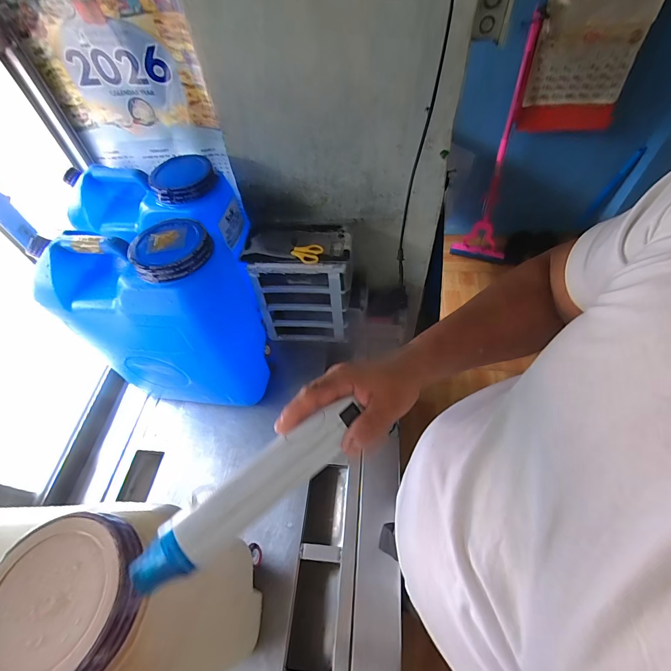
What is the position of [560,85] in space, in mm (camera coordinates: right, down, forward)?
(1011, -1126, 1578)

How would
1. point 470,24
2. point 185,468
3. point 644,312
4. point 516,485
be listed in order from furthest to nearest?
point 185,468 → point 470,24 → point 516,485 → point 644,312

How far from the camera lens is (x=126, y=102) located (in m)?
0.703

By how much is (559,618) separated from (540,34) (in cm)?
201.7

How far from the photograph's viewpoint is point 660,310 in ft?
0.651

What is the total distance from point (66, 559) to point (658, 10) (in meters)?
2.320

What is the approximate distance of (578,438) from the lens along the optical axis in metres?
0.225

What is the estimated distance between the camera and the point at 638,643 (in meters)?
0.157

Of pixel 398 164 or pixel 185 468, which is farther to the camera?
pixel 185 468

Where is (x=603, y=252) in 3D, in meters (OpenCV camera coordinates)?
(0.222, -0.069, 0.291)

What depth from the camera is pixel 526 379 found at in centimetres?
29.1

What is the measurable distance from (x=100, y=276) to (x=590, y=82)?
83.42 inches

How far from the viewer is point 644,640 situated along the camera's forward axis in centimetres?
15.6

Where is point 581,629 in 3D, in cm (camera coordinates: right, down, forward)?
(12.5, 14.9, 17.8)

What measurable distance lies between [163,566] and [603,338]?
342mm

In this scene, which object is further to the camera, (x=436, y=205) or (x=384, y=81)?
(x=436, y=205)

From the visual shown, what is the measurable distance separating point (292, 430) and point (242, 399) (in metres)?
0.537

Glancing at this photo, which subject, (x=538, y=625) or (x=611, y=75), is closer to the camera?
(x=538, y=625)

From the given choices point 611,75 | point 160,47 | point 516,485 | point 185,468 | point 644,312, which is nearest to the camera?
point 644,312

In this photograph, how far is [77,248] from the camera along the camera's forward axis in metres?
0.574

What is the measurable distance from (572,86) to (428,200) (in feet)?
4.802

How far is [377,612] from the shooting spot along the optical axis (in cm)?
73.4

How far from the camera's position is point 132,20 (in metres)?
0.592
